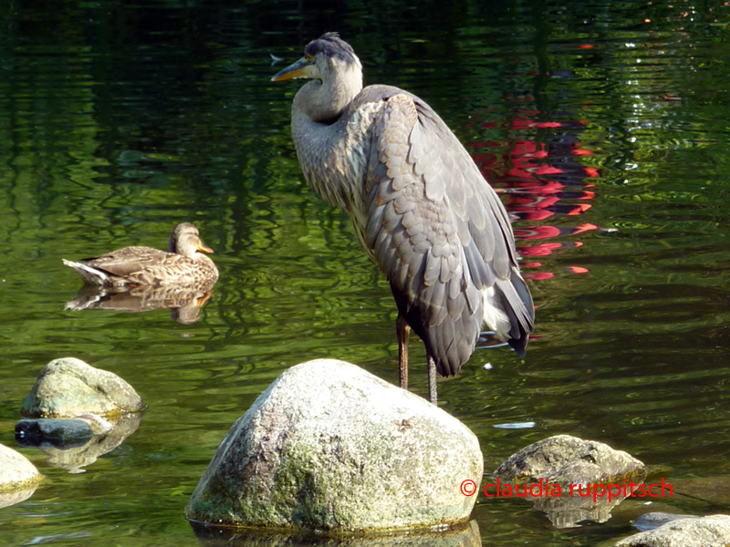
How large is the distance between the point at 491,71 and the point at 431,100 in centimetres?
469

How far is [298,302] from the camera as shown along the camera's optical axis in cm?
1659

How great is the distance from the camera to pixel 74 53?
143 ft

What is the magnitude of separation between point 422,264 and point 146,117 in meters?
21.0

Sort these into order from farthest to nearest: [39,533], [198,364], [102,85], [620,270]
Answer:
[102,85] → [620,270] → [198,364] → [39,533]

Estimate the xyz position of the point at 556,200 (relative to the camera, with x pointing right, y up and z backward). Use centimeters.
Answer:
(180, 69, -2133)

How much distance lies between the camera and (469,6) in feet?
161

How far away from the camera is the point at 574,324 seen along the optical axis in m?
14.9

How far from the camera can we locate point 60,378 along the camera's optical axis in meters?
12.5

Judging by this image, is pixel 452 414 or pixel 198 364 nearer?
pixel 452 414

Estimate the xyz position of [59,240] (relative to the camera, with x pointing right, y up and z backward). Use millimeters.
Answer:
(-2794, 305, -20687)

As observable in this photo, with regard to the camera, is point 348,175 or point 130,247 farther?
point 130,247

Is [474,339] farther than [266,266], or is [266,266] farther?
[266,266]

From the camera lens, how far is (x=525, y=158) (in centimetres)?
2498

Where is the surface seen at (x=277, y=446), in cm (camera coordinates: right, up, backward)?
(-36, -71, -928)

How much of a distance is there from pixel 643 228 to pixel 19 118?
49.2 ft

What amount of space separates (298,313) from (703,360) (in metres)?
3.77

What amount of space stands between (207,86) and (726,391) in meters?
24.7

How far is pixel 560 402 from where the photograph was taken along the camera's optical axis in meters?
12.3

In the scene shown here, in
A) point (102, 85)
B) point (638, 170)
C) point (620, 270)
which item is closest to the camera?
point (620, 270)

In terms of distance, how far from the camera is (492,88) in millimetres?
33219

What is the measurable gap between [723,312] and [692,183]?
24.4 ft

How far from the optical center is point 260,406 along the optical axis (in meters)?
9.53
